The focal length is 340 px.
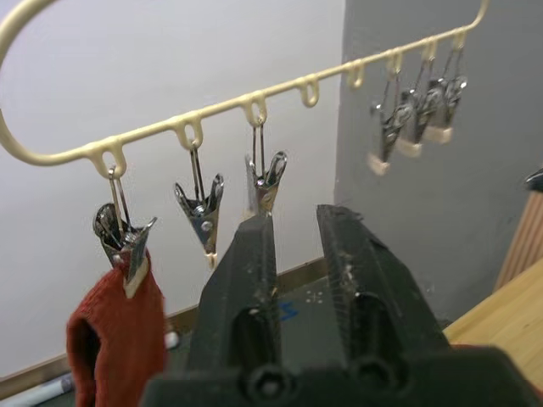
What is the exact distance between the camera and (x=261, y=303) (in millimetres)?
67

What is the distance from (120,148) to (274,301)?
128 millimetres

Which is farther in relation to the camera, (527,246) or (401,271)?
(527,246)

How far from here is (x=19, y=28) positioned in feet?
0.41

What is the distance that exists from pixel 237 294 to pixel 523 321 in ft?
1.34

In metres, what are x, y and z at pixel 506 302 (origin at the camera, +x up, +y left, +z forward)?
(-0.111, -0.262, 0.381)

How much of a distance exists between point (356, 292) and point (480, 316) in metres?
0.38

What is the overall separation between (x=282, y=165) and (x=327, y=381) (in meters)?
0.16

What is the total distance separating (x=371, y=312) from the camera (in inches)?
2.60

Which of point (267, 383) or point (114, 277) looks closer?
point (267, 383)

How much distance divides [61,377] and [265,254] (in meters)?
1.16

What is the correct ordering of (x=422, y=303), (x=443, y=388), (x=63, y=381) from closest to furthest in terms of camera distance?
(x=443, y=388), (x=422, y=303), (x=63, y=381)

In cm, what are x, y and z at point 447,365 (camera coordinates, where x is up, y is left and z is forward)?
(-2.3, -2.4, 4.7)

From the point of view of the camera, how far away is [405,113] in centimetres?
24.9

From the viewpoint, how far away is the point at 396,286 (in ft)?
0.23

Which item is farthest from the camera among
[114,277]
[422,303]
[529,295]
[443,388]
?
[529,295]

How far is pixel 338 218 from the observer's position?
8.9 centimetres

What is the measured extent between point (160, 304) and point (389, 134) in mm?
202

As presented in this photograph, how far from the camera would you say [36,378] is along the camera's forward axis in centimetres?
93.1

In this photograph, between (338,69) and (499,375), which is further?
(338,69)

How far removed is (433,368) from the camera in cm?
4.7

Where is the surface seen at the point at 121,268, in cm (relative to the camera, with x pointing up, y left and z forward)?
(-3.1, 7.5, 16.5)

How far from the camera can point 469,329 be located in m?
0.35
